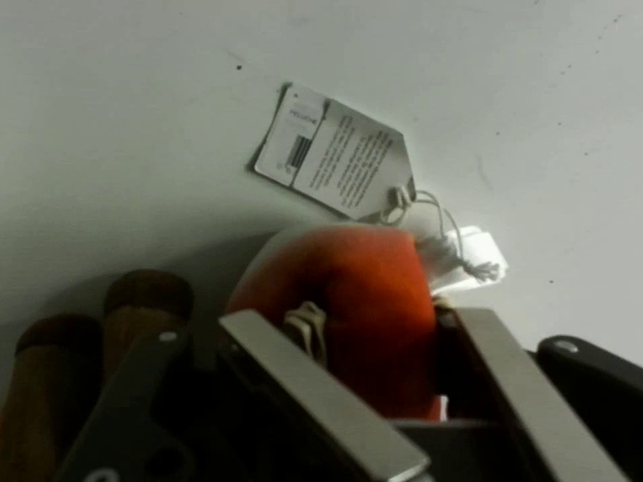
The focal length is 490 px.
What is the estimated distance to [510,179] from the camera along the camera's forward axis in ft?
0.564

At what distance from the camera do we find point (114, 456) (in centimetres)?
7.7

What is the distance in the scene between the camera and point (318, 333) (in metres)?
0.126

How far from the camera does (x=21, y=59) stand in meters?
0.178

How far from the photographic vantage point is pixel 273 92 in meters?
0.171

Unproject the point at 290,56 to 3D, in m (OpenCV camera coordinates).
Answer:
(-0.011, -0.063, 0.167)

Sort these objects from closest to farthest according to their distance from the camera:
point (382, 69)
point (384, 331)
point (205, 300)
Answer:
point (384, 331) → point (382, 69) → point (205, 300)

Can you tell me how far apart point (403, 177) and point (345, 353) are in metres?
0.074

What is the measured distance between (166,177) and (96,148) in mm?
30

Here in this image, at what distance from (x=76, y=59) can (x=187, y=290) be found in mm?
97

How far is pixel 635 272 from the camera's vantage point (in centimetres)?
17.7

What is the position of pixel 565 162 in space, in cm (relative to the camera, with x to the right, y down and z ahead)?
(7.9, -2.6, 16.8)

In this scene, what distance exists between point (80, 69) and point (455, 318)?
157 mm

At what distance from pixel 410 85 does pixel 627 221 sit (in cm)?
8.5

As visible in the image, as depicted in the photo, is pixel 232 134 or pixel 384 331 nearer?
pixel 384 331

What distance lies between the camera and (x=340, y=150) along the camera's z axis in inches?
6.90

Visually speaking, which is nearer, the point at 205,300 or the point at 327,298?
the point at 327,298

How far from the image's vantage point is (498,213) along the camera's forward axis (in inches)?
6.93

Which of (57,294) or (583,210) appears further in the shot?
(57,294)

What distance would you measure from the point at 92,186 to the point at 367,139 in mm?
110

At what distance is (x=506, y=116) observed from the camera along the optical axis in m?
0.165

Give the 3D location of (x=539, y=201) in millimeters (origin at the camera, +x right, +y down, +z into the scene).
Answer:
(73, -13, 173)

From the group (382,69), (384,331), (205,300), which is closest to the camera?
(384,331)
